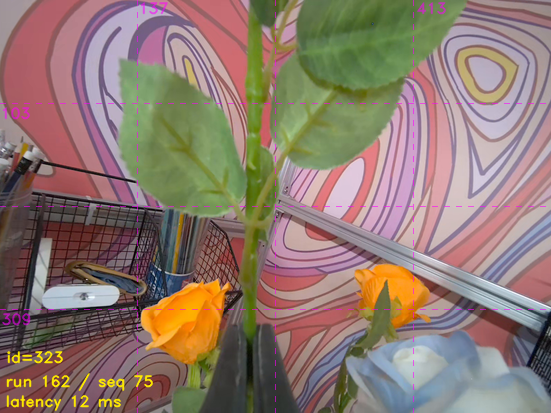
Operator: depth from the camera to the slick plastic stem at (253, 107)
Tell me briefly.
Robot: Roughly 78 mm.
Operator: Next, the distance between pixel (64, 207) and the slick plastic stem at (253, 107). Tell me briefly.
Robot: Somewhere around 345 mm.
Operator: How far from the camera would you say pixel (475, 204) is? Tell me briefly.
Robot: 369 mm, roughly.
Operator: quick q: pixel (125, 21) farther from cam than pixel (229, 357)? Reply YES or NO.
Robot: YES
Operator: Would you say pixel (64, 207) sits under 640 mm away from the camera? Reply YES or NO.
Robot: YES
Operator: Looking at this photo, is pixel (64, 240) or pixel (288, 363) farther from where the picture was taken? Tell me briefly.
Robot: Pixel (288, 363) is farther.
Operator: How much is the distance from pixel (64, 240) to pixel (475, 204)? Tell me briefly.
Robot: Looks like 594 mm.
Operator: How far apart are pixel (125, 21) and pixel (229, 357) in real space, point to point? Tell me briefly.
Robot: Roughly 408 mm.
